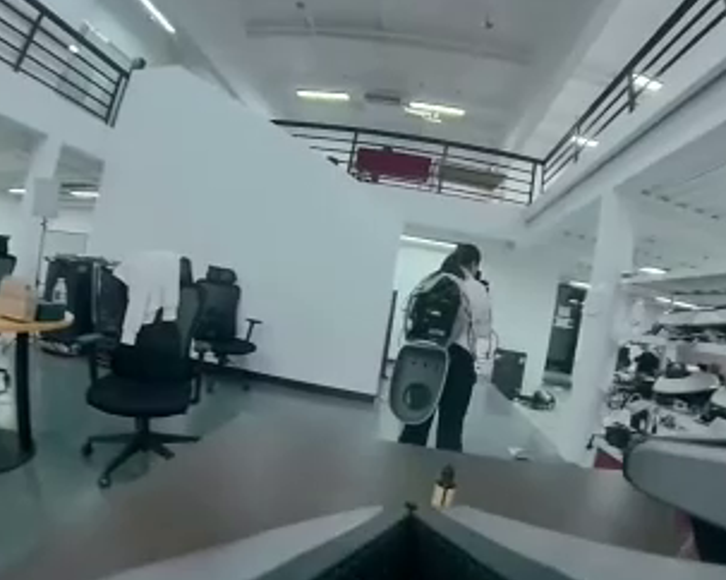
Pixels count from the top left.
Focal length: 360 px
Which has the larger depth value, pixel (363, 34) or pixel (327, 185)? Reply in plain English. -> Pixel (363, 34) is further.
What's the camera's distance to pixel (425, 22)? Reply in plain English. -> Roughly 18.2 feet.
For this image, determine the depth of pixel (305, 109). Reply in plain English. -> The depth is 27.8 feet.
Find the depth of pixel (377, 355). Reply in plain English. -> The depth is 12.5 feet.
